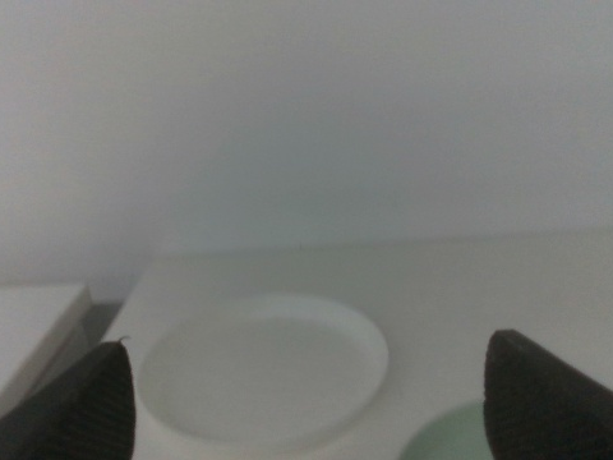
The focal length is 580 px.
Question: Quick check: how far is the surface at 170,128 from the surface at 144,31 in m? Return JSON.
Answer: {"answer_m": 0.100}

Question: The surface at 593,175 is how far from the camera in m? Return JSON.
Answer: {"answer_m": 0.626}

Question: What's the camera depth reading for the surface at 21,170 in m? Return JSON.
Answer: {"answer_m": 0.639}

Question: Estimate how far the surface at 21,170 lies from the surface at 605,240 in the physical scene. (Unit: m) Return JSON.
Answer: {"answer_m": 0.644}

